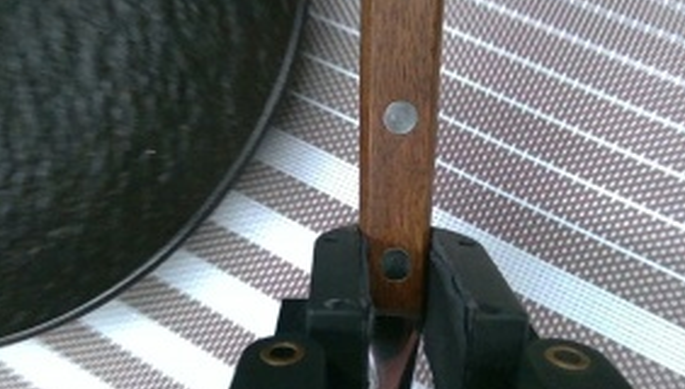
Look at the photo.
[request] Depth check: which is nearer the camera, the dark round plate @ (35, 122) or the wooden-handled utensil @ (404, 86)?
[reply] wooden-handled utensil
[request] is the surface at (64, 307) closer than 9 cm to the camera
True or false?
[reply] False
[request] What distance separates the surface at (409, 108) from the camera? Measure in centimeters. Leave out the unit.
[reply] 8.4
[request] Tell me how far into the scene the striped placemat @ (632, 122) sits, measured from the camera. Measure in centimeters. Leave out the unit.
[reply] 15.1
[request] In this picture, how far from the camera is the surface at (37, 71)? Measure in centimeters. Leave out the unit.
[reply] 16.9
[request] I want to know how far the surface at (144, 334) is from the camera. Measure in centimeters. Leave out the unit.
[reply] 15.5
